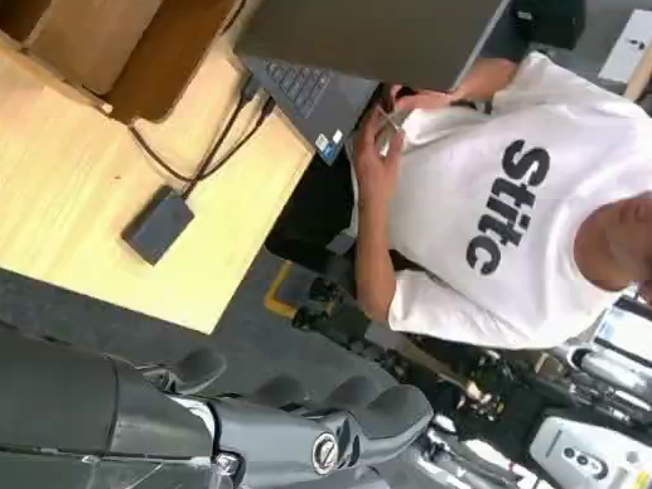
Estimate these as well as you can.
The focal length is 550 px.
**Question:** The reader near x=158, y=224 or pixel x=3, y=193, which one's closer? Tell me briefly.
**Answer:** Pixel x=3, y=193, it seems.

**Question:** Straight-line distance, pixel x=3, y=193 to the reader near x=158, y=224? Tell me briefly.
**Answer:** Just about 0.154 m.

**Question:** hey which is further back, pixel x=550, y=448 or pixel x=298, y=233
Answer in a sentence.
**Answer:** It's pixel x=550, y=448.

**Question:** In terms of depth, which comes first from the camera: pixel x=231, y=42 or pixel x=553, y=221? Answer in a sentence.
**Answer:** That's pixel x=231, y=42.

**Question:** Checking: how far is pixel x=61, y=138 from my camera right now? Tell me briefly.
**Answer:** Close to 0.430 m.

**Question:** So how far away from us is pixel x=517, y=212 in this picture? Tell me briefly.
**Answer:** Around 0.898 m.

**Question:** how far away is pixel x=298, y=233 from pixel x=517, y=212
Tell me briefly.
**Answer:** Around 0.505 m, point to point.

**Question:** Estimate the true distance between pixel x=550, y=448 and pixel x=231, y=42. Tell me briefly.
**Answer:** Looks like 1.916 m.

